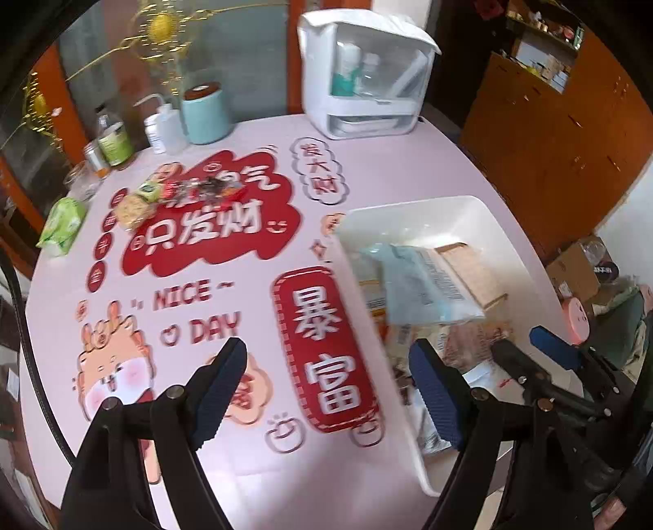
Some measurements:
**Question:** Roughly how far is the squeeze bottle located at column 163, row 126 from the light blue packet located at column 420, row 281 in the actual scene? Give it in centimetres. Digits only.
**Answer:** 59.5

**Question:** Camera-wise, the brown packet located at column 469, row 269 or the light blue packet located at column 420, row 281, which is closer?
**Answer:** light blue packet

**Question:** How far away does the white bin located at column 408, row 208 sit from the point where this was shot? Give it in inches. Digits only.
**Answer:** 11.9

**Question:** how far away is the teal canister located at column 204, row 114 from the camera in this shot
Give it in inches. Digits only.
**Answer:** 16.5

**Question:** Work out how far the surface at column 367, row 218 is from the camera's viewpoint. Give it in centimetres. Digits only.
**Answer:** 29.6

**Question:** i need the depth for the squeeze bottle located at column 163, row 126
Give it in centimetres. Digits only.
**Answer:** 40.1

